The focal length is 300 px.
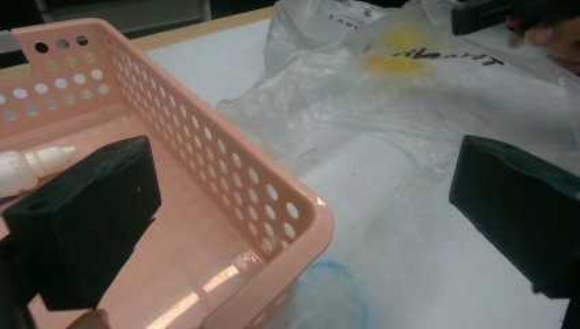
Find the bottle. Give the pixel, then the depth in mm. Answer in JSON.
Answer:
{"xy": [26, 167], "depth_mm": 211}

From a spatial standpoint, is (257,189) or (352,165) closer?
(257,189)

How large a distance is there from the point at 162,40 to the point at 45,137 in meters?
0.276

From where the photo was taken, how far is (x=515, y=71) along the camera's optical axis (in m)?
0.412

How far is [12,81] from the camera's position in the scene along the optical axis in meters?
0.242

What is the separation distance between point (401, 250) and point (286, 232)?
0.099 metres

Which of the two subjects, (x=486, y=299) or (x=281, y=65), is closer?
(x=486, y=299)

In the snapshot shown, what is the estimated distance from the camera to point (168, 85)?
197 mm

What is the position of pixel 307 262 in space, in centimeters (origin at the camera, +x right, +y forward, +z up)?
(0.6, 10.9, -3.6)

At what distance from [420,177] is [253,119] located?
0.556ft

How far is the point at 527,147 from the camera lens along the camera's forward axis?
0.298 metres

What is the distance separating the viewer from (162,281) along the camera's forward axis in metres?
0.182

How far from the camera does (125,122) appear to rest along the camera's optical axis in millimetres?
288

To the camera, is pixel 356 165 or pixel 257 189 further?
pixel 356 165

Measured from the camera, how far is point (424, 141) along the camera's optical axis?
296 millimetres

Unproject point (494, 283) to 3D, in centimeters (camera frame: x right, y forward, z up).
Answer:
(13.5, 19.4, -7.8)

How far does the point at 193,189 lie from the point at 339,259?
12.3 centimetres

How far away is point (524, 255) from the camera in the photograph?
0.218ft
